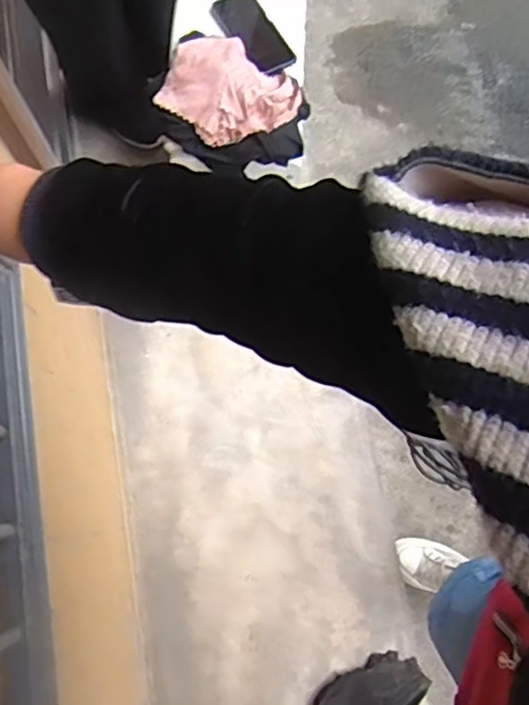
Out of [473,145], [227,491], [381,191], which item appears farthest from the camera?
[473,145]

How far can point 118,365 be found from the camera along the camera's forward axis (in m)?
1.246

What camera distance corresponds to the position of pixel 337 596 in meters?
1.214

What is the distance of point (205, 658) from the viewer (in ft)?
3.850

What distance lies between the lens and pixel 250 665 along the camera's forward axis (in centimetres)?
118.2

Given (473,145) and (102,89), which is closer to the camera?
(102,89)

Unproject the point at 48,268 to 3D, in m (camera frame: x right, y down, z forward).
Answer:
(-0.136, -0.053, 0.402)

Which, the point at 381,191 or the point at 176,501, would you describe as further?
the point at 176,501

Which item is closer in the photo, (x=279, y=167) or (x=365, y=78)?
(x=279, y=167)

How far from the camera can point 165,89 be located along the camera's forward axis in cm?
103.2

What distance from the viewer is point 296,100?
1.039 m

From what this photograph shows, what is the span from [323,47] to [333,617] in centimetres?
143.9

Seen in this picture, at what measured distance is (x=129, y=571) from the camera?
118.2 centimetres

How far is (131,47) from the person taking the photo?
130.2 centimetres

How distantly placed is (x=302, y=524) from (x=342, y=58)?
1.251 meters

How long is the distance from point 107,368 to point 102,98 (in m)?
0.560

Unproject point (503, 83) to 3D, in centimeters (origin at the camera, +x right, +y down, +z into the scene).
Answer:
(64.9, -73.1, 174.2)

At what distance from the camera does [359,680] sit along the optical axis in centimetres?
114.8

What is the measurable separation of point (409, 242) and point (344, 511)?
1.024 m

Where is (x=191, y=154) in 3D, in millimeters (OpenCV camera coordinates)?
(-120, -327, 1051)

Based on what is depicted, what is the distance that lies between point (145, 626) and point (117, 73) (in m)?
1.090

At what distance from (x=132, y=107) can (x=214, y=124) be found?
45.7cm

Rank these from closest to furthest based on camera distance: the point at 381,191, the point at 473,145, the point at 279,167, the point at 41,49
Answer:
the point at 381,191 → the point at 279,167 → the point at 41,49 → the point at 473,145
